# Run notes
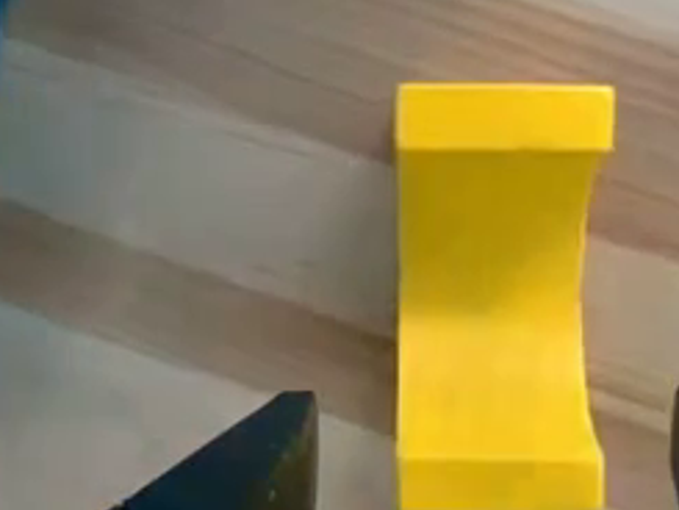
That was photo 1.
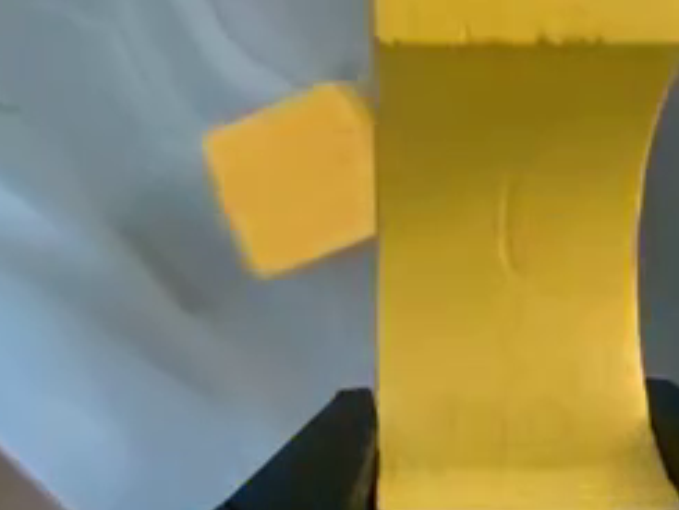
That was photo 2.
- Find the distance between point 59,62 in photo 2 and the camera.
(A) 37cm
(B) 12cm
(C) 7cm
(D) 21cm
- D
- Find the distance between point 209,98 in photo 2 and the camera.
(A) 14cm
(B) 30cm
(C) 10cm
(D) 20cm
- D
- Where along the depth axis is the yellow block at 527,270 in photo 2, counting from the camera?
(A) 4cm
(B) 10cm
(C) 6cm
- B
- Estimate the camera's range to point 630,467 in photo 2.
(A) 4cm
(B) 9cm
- B
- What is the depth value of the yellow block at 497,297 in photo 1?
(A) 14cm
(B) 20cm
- A
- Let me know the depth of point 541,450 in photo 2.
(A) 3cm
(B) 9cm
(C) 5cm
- B
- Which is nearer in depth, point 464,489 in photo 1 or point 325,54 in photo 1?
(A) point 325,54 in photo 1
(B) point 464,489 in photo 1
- B
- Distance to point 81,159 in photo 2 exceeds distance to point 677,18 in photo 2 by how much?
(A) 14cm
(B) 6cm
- A
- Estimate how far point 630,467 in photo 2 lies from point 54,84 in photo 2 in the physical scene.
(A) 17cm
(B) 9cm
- A
